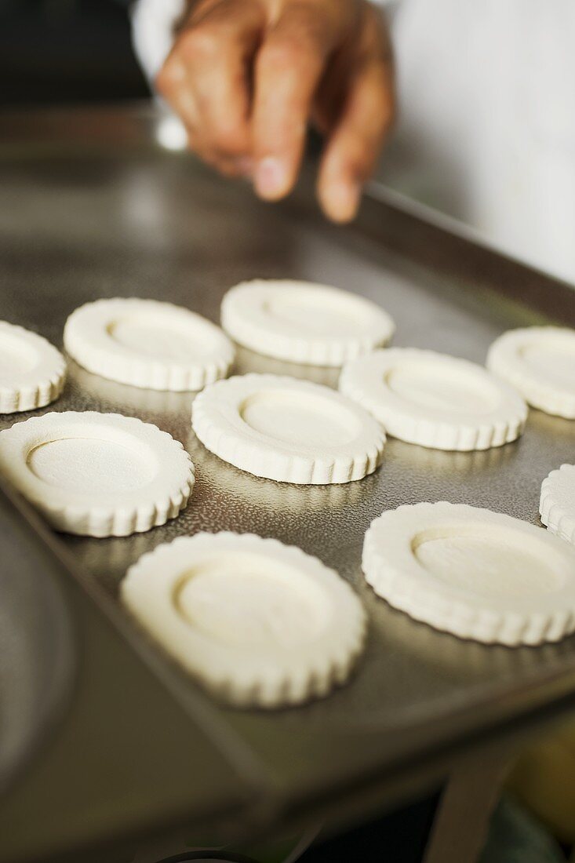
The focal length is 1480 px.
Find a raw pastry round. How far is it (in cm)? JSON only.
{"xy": [249, 617], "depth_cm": 47.6}
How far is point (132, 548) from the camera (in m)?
0.517
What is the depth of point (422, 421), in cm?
61.3
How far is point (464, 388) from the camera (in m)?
0.664
